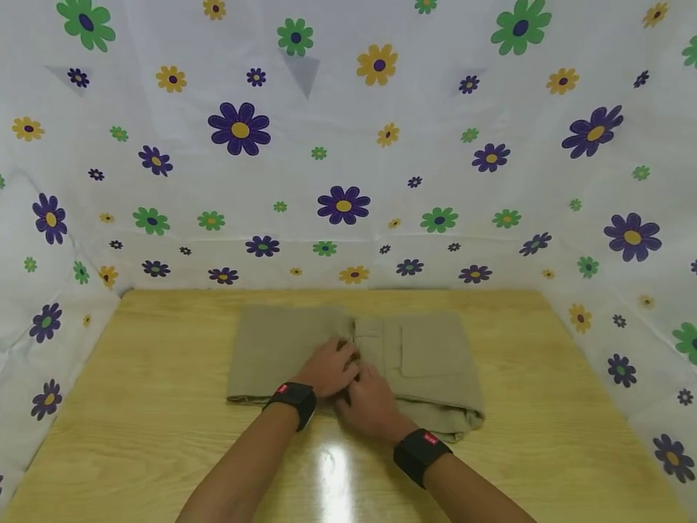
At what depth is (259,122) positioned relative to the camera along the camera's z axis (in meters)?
0.58

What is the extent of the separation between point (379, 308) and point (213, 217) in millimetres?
421

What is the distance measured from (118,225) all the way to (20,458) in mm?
466

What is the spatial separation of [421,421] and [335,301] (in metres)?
0.34

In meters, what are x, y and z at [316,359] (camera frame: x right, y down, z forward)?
(-0.058, 0.198, 0.669)

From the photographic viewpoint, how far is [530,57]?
21.91 inches

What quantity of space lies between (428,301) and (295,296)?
1.032ft

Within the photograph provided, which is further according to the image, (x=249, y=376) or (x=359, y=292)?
(x=359, y=292)

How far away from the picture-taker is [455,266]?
0.88 m

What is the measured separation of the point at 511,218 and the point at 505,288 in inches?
9.40

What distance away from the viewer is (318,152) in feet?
2.05

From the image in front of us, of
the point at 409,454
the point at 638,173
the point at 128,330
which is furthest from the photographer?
the point at 128,330

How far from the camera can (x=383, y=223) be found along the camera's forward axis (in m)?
0.76

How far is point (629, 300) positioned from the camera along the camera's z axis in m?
0.67

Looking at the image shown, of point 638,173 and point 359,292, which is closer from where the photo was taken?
point 638,173

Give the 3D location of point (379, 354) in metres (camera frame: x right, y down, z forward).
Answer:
(0.059, 0.202, 0.727)

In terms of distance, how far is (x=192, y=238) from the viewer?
0.75 m

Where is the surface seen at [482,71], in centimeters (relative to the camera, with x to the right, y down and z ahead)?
(19.6, -31.2, 56.4)

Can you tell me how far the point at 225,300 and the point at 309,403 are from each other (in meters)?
0.40

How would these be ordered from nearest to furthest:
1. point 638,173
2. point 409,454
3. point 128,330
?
1. point 409,454
2. point 638,173
3. point 128,330

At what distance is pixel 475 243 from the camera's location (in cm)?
82.9

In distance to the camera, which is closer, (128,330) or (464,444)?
(464,444)

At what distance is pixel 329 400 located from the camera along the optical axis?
656 millimetres
